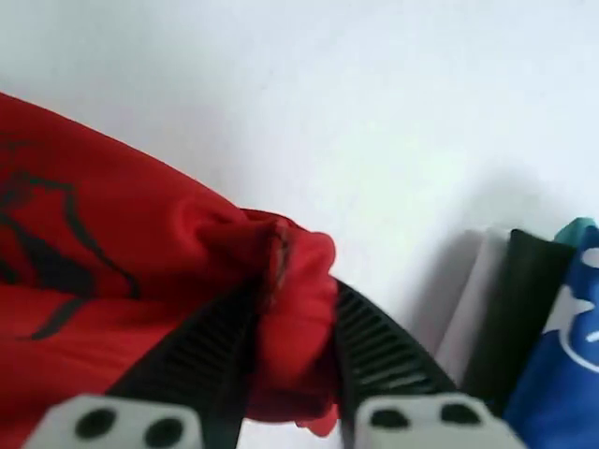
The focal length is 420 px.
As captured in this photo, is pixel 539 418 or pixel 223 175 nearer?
pixel 539 418

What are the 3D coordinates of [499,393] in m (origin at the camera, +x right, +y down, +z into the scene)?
(0.079, 0.070, 0.176)

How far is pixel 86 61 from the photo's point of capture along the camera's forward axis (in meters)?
0.197

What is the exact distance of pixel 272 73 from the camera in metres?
0.210

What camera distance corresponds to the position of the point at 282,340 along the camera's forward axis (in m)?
0.107

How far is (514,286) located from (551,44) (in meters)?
0.142

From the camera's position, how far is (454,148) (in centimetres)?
22.4

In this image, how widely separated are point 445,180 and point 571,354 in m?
0.100

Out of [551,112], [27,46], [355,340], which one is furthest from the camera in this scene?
[551,112]

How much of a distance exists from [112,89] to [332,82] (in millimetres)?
106

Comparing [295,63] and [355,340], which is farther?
[295,63]

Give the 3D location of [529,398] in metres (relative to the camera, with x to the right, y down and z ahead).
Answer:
(0.084, 0.066, 0.161)

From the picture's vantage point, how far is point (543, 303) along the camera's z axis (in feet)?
0.593

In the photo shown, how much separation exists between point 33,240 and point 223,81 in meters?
0.109

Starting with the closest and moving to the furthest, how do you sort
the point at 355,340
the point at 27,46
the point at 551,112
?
the point at 355,340 → the point at 27,46 → the point at 551,112

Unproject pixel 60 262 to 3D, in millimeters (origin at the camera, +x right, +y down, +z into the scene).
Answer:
(-96, 14, 163)

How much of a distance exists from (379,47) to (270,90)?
6.1 cm

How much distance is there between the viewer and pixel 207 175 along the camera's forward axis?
0.205 m

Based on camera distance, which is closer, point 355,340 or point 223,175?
point 355,340

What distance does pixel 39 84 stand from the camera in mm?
193

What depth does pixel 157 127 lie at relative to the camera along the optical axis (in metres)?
0.202

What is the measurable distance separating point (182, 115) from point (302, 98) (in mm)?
59

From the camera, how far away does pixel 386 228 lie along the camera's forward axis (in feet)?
0.715
